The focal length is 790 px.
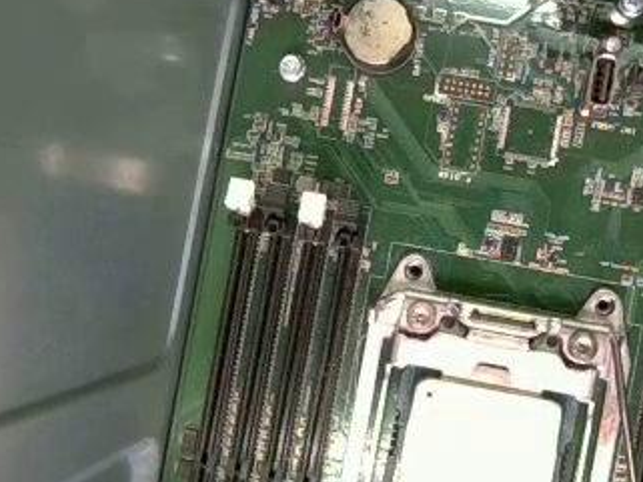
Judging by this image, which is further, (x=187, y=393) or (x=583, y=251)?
(x=187, y=393)

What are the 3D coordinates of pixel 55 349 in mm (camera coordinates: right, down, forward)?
(-55, 23, 175)

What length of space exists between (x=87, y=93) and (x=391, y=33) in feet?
0.306

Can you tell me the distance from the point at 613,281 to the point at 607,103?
0.167 feet

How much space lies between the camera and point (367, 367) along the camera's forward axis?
23.0cm

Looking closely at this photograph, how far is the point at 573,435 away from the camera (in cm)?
21.6

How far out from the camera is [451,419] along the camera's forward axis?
0.219 meters

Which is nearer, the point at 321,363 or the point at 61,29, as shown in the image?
the point at 61,29

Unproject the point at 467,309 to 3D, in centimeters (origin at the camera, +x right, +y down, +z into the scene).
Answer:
(4.1, 1.9, 22.1)

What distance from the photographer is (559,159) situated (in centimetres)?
22.2

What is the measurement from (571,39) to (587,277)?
0.069 metres

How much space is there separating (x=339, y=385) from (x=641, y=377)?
87 millimetres

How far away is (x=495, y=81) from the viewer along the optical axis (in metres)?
0.226

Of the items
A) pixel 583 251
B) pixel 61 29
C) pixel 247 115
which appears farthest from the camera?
pixel 247 115

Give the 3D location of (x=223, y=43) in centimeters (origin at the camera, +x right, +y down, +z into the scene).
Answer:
(-2.8, -5.7, 23.4)

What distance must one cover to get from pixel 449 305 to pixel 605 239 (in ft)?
0.161

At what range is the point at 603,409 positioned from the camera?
215mm

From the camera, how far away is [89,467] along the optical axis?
204 millimetres

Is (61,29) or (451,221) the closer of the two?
(61,29)

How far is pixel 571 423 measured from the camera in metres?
0.216

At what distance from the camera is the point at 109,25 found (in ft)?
0.559

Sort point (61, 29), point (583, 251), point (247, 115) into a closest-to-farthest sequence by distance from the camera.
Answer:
point (61, 29)
point (583, 251)
point (247, 115)

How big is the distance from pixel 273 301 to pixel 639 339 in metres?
0.106
